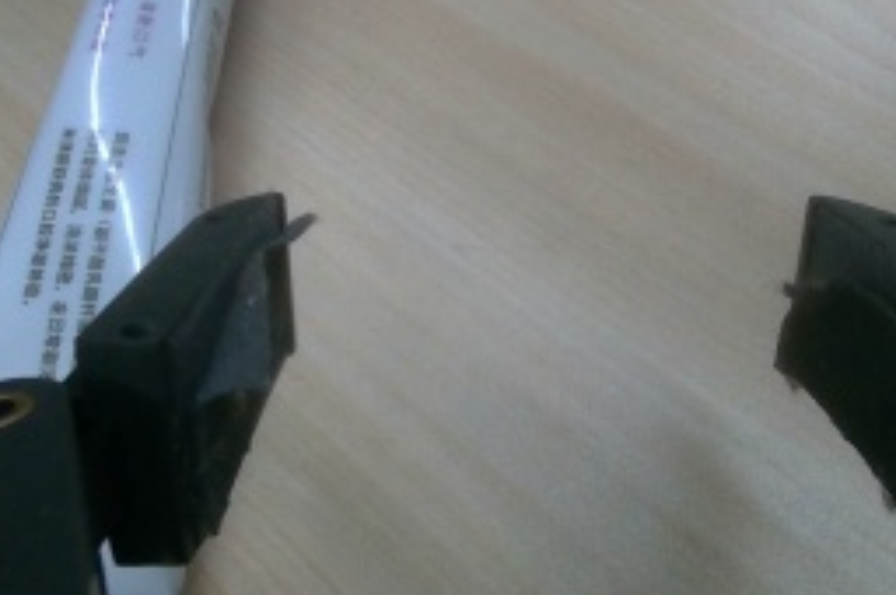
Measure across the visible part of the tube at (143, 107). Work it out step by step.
Real size ≈ 2.8 cm
Edges: (59, 77), (204, 130)
Size in the image = sqrt((204 - 59)^2 + (130 - 77)^2) = 154 px
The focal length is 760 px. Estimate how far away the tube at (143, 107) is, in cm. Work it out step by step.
Depth = focal length * real size / size in the image = 760 * 2.8 / 154 = 13.8 cm
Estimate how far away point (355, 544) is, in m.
0.122
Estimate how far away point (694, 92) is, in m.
0.169
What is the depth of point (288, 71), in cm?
17.5
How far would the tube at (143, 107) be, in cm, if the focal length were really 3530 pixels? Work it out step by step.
Depth = focal length * real size / size in the image = 3530 * 2.8 / 154 = 64.2 cm
